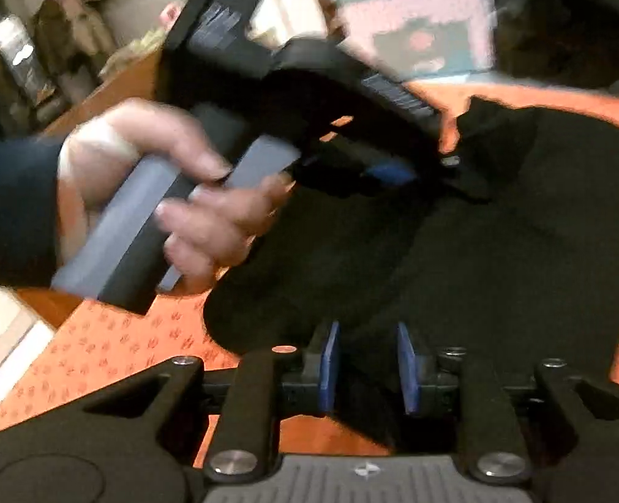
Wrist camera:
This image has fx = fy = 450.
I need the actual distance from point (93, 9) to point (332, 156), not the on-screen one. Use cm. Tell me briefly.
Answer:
About 472.8 centimetres apart.
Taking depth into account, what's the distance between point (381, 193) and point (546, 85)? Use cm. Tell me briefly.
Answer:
That's roughly 25.6 centimetres.
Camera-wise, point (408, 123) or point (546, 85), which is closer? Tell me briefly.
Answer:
Point (408, 123) is closer.
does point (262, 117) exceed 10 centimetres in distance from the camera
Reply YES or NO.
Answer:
YES
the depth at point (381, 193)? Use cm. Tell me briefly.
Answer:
I'd say 29.3 centimetres.
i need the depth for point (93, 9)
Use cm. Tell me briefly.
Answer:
374.4 centimetres, roughly.
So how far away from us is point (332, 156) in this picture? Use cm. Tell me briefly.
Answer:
Roughly 27.0 centimetres.
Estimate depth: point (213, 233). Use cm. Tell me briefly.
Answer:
About 19.9 centimetres.
